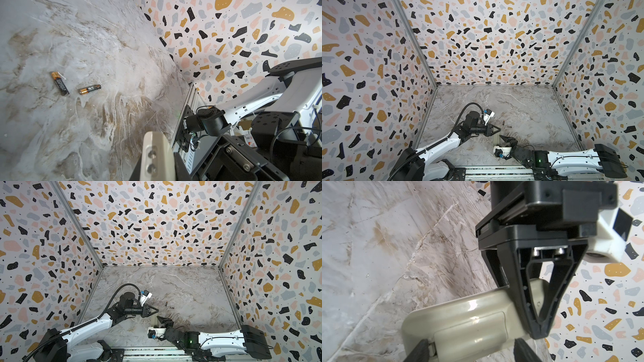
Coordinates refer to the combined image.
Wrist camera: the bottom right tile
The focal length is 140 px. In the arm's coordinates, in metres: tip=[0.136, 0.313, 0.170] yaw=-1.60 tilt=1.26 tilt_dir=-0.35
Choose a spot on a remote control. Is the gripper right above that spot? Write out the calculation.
Remote control: at (465, 315)
Going straight down, the gripper lands at: (464, 347)
Gap right in the picture ≈ -0.006 m
Gap up in the picture ≈ 0.018 m
Picture right, in the arm's axes = (cos(yaw), sin(yaw)) = (cos(-1.60), sin(-1.60)) = (-0.029, -1.000)
Picture up, in the arm's axes = (-sin(yaw), cos(yaw)) = (1.000, -0.029)
Move = gap right × picture right + gap up × picture up = -0.006 × (-0.029, -1.000) + 0.018 × (1.000, -0.029) = (0.018, 0.005) m
Goal = tip + move = (0.136, 0.313) + (0.018, 0.005) = (0.154, 0.318) m
Length of the move = √(0.018² + 0.005²) = 0.019 m
Lined up (within 0.02 m)? 0.019 < 0.02, so yes
